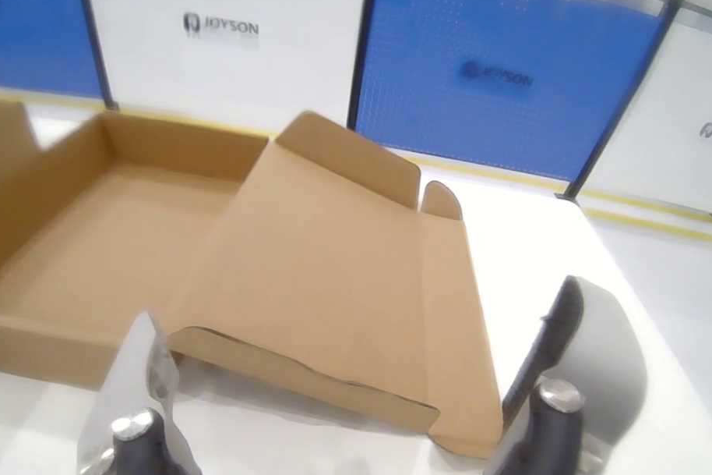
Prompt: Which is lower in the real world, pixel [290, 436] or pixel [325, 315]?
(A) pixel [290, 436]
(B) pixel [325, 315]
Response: A

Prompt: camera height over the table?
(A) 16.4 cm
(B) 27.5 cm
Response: B

